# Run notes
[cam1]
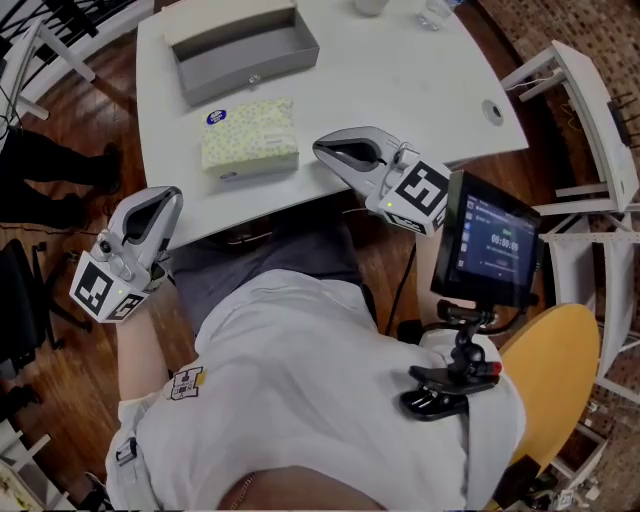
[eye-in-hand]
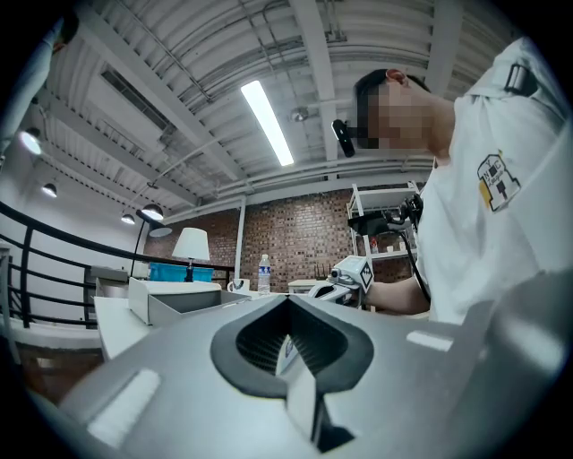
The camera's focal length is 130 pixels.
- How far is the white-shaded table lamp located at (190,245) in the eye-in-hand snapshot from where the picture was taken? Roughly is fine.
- around 0.6 meters
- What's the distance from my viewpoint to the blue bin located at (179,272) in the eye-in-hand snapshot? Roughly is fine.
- around 0.7 meters
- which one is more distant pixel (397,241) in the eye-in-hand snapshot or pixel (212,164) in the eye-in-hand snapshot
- pixel (212,164) in the eye-in-hand snapshot
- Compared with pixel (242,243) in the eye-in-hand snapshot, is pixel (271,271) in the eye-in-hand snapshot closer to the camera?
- yes
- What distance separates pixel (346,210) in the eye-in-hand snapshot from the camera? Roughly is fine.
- around 2.4 meters
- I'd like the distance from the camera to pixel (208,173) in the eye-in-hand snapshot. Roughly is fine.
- around 2.8 meters
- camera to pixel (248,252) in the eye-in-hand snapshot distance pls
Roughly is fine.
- around 2.7 meters
